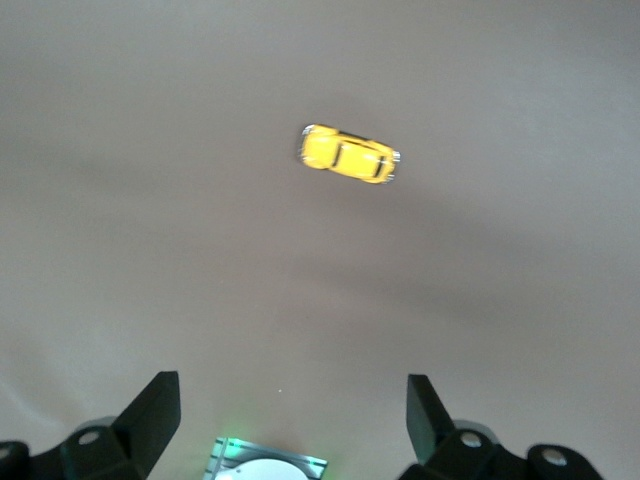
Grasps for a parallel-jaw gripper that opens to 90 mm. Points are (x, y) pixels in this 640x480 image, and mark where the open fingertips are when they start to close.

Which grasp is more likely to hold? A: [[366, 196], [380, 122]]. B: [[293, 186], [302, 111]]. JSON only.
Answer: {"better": "A", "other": "slips"}

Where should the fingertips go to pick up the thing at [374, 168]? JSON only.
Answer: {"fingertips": [[342, 180], [357, 126]]}

